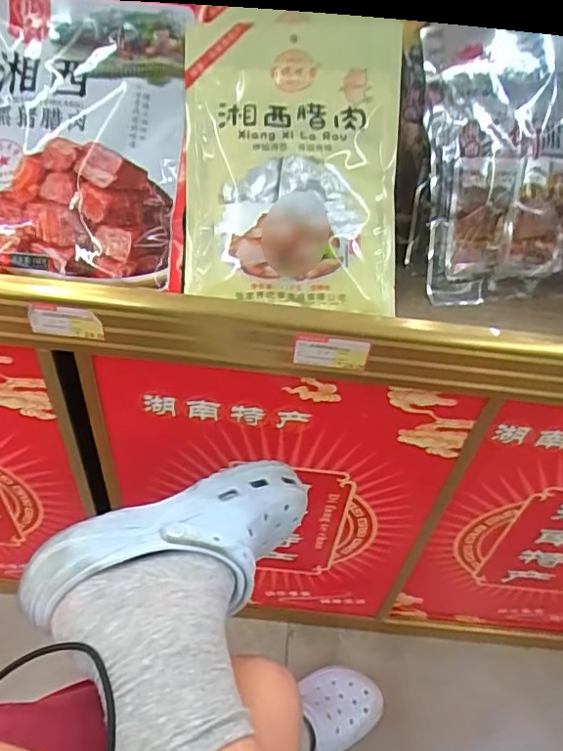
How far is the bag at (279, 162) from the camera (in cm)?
51.8
